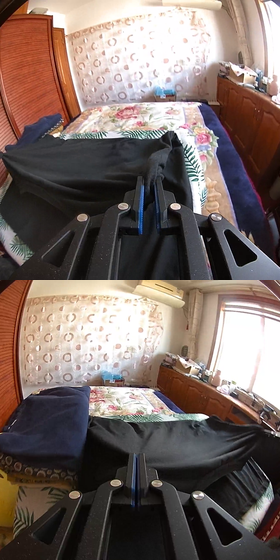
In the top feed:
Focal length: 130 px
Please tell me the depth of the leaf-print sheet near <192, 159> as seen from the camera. About 292 mm.
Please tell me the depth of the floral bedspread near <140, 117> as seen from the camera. About 1169 mm.
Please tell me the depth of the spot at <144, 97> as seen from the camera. About 2056 mm.
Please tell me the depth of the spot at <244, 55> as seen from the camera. About 1117 mm.
